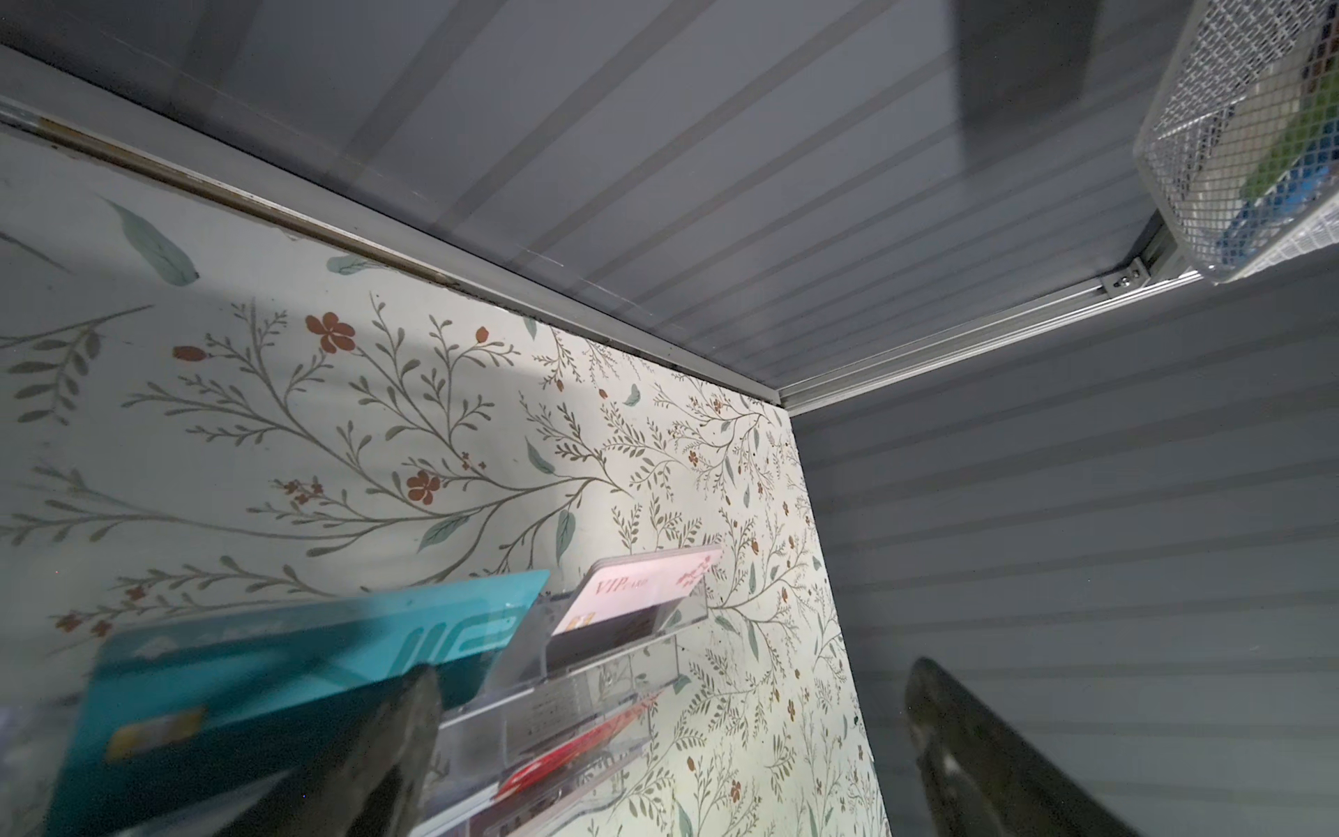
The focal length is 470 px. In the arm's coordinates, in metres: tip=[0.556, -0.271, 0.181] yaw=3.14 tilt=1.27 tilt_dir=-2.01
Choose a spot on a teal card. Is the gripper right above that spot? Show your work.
Teal card: at (290, 667)
Going straight down, the gripper lands at: (458, 709)
Offset right in the picture ~ -0.050 m
Offset up in the picture ~ 0.004 m
Picture right, in the arm's axes = (cos(yaw), sin(yaw)) = (cos(3.14), sin(3.14)) = (-1.000, 0.002)
Picture up, in the arm's axes = (-sin(yaw), cos(yaw)) = (-0.002, -1.000)
Move = offset right * picture right + offset up * picture up = -0.050 * (-1.000, 0.002) + 0.004 * (-0.002, -1.000) = (0.050, -0.004) m
New position = tip + move = (0.556, -0.271) + (0.050, -0.004) = (0.606, -0.275) m
Length of the move = sqrt(0.050**2 + (-0.004)**2) = 0.050 m
Lined up (within 0.02 m)? 0.050 >= 0.02, so no
